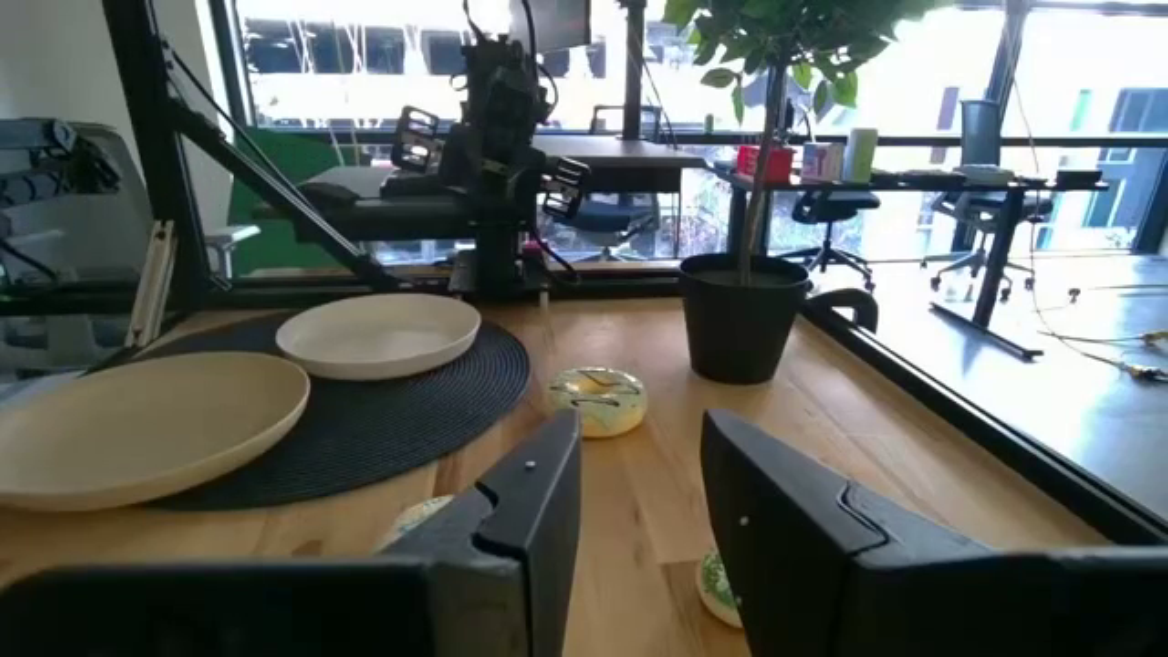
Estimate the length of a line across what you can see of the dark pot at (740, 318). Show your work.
Real size ≈ 9.4 cm
Opposite edges: (685, 316), (792, 322)
Size in pixels = √((792 − 685)² + (322 − 316)²) = 107 px
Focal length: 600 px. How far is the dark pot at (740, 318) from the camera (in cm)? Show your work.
Depth = focal length × real size / size in pixels = 600 × 9.4 / 107 = 52.7 cm
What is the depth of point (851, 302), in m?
0.70
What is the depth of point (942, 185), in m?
2.67
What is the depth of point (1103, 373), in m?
2.60
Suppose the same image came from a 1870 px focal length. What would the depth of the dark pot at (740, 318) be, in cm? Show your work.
Depth = focal length × real size / size in pixels = 1870 × 9.4 / 107 = 164.3 cm
